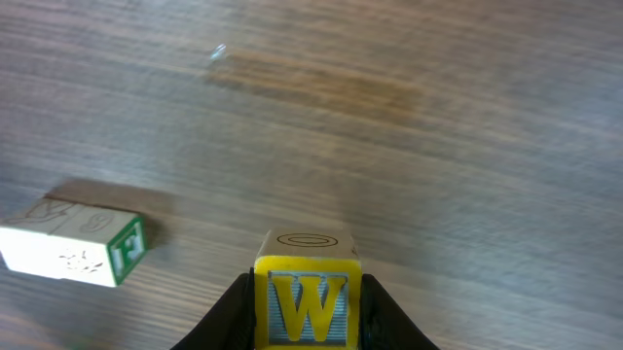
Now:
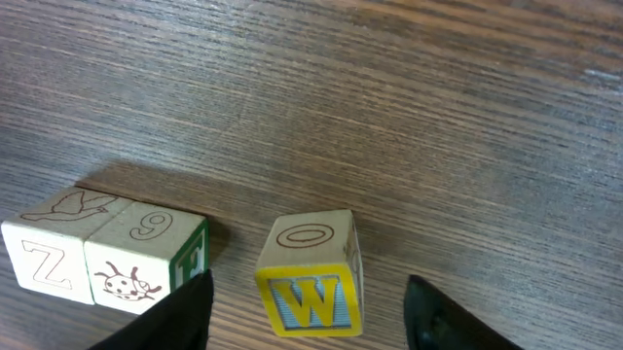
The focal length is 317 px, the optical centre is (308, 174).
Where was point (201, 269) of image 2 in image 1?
[141, 251]
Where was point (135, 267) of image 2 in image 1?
[84, 251]
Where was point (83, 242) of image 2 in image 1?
[48, 236]
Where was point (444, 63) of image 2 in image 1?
[269, 107]
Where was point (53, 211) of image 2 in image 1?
[27, 216]
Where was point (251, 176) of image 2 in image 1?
[164, 184]
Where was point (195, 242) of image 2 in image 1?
[129, 232]
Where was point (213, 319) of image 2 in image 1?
[156, 289]
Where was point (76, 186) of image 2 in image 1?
[45, 197]
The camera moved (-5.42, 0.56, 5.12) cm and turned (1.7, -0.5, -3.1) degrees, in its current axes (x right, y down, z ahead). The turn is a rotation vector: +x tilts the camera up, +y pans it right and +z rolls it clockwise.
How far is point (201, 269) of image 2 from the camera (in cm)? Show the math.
Match in image 1: (141, 251)
Lens distortion: small
Corrected for the turn = (141, 251) rotated by (-1.7, 0.5, 3.1) degrees = (139, 252)
Disparity in x = 139 − 201 = -62 px
Pixels from centre = 139 − 308 = -169 px
Depth = (focal length × move right − pixels from centre × move ahead) ÷ disparity = (317 × (-5.42) − (-169) × 5.12) ÷ (-62) = (-1718.14 − (-865.28)) ÷ (-62) = -852.86 ÷ (-62) = 13.8 cm
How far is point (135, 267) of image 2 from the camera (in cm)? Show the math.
Match in image 1: (84, 251)
Lens distortion: small
Corrected for the turn = (84, 251) rotated by (-1.7, 0.5, 3.1) degrees = (82, 248)
Disparity in x = 82 − 135 = -53 px
Pixels from centre = 82 − 308 = -226 px
Depth = (focal length × move right − pixels from centre × move ahead) ÷ disparity = (317 × (-5.42) − (-226) × 5.12) ÷ (-53) = (-1718.14 − (-1157.12)) ÷ (-53) = -561.02 ÷ (-53) = 10.6 cm
